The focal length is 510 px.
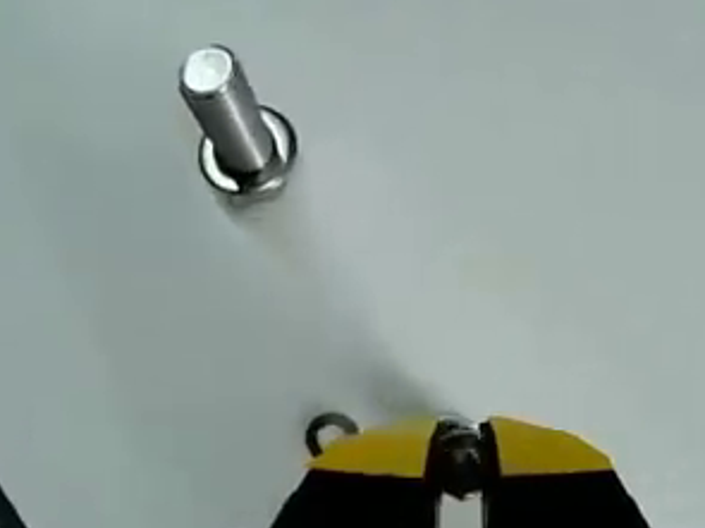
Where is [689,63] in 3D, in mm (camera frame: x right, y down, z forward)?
(165, -97, 195)

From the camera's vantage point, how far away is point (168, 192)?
0.192 meters

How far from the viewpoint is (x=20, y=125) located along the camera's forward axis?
20.5 cm

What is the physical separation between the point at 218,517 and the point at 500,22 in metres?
0.236

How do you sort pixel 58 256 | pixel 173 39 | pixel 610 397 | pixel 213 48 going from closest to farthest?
pixel 213 48
pixel 610 397
pixel 58 256
pixel 173 39

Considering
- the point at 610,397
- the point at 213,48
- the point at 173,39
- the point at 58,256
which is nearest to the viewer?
the point at 213,48

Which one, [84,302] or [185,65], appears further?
[84,302]

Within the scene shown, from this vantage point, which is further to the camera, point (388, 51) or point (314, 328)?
point (388, 51)

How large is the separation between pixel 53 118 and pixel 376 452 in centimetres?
21.0

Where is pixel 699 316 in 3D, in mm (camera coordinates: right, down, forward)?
(137, 26, 169)

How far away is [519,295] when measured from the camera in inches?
6.92

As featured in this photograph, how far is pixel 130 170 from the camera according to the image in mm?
195

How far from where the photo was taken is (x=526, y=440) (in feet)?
0.296

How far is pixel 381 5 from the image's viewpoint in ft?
0.680

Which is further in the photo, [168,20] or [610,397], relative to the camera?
[168,20]

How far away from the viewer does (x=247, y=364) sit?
0.576ft

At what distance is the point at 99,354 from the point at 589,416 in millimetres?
185

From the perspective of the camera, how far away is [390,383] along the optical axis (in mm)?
172

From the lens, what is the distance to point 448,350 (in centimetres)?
17.3

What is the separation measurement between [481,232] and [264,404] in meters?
0.101

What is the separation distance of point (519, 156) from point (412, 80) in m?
0.055

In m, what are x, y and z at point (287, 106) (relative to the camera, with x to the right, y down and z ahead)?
(-0.027, -0.063, 0.197)

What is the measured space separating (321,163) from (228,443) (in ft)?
0.360
